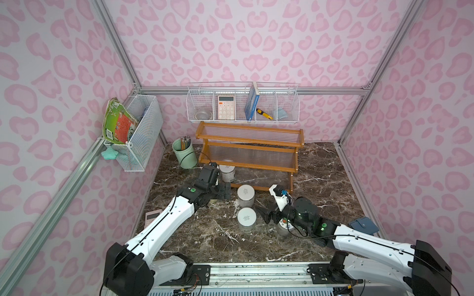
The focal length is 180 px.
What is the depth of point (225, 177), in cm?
98.7
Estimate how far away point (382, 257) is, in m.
0.467
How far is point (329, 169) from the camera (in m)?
1.090
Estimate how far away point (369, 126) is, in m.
1.013
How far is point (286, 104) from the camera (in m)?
1.019
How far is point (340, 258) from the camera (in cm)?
67.0
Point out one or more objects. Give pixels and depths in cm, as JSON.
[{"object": "tall white-lid seed jar", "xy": [246, 193], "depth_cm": 88.1}, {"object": "yellow black utility knife", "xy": [259, 110], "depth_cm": 100.0}, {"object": "pink white calculator", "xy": [226, 104], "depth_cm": 95.6}, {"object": "clear tape roll", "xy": [202, 115], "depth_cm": 98.0}, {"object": "grey blue cloth", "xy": [281, 114], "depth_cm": 102.5}, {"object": "coloured pencils bundle", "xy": [185, 141], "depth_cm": 100.9}]
